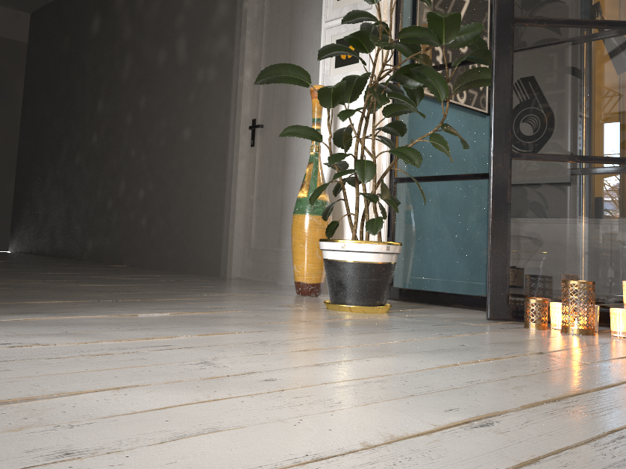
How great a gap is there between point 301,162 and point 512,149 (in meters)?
2.02

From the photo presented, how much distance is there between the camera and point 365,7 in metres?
3.56

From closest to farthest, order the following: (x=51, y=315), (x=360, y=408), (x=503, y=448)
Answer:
(x=503, y=448)
(x=360, y=408)
(x=51, y=315)

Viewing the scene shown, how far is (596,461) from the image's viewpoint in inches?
36.1

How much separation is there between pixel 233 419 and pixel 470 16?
2785 millimetres

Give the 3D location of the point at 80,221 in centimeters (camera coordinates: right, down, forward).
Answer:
(-234, -13, 659)

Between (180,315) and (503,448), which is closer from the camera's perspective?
(503,448)

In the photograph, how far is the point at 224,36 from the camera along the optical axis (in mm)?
4948

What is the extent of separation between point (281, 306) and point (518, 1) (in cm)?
160

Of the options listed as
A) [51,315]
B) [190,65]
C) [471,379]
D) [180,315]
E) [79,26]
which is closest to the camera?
[471,379]

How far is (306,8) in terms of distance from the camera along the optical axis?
176 inches

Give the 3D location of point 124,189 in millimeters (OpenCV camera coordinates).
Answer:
(-1722, -407, 5962)

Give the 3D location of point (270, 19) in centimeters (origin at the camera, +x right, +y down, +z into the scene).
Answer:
(-31, -159, 476)

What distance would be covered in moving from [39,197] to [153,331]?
6.16 metres

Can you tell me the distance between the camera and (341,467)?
32.5 inches

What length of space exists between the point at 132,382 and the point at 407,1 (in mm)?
2924

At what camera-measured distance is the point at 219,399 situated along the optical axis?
1131 mm

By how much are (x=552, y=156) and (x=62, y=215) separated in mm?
5597

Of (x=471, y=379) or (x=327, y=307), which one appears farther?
(x=327, y=307)

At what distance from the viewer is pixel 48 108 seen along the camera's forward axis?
738 cm

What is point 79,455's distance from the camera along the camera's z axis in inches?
31.7

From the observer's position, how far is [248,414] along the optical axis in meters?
1.05

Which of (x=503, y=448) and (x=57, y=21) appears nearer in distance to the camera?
(x=503, y=448)
